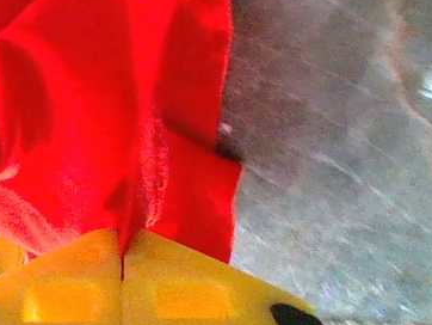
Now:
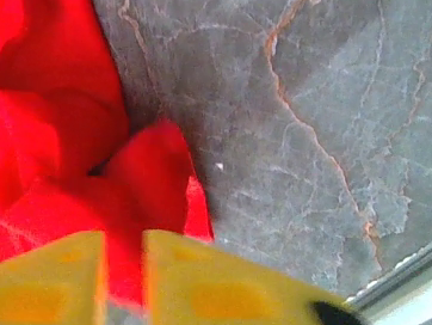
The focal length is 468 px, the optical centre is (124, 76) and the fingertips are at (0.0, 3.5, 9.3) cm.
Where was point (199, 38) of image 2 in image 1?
out of view
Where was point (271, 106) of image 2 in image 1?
[359, 69]
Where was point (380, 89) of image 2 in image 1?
out of view
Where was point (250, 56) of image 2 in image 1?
out of view
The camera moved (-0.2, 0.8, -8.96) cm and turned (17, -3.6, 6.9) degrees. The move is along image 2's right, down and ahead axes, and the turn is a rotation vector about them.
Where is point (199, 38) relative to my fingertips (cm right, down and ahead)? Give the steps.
In image 1: out of view, so can't triangulate
Depth by eye ≈ 18.1 cm
Right of the camera = (x - centre x) * depth / focal length = (199 - 124) * 18.1 / 468 = 2.9 cm
Down from the camera = (y - centre y) * depth / focal length = (38 - 76) * 18.1 / 468 = -1.5 cm
From the fingertips = (right, down, depth) - fingertips = (2.9, -1.5, 18.1) - (0.0, 3.5, 9.3) = (2.9, -5.0, 8.8) cm
If I closed now, would that point be between the fingertips? no
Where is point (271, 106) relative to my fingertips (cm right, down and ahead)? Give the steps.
In image 1: (359, 69)
Lens distortion: small
Without the rotation = (359, 69) rotated by (-17, 3.6, -6.9) degrees = (411, 181)
Shift in x = 411 - 271 = 140 px
Pixels from centre = 411 - 124 = 287 px
Depth = (focal length * move right - pixels from centre * move ahead) / shift = (468 * (-0.2) - 287 * (-8.96)) / 140 = (-93.6 - (-2571.52)) / 140 = 2477.92 / 140 = 17.7 cm
Right of the camera = (x - centre x) * depth / focal length = (271 - 124) * 17.7 / 468 = 5.6 cm
Down from the camera = (y - centre y) * depth / focal length = (106 - 76) * 17.7 / 468 = 1.1 cm
From the fingertips = (right, down, depth) - fingertips = (5.6, 1.1, 17.7) - (0.0, 3.5, 9.3) = (5.6, -2.4, 8.4) cm
If I closed now, would that point be between the fingertips? no
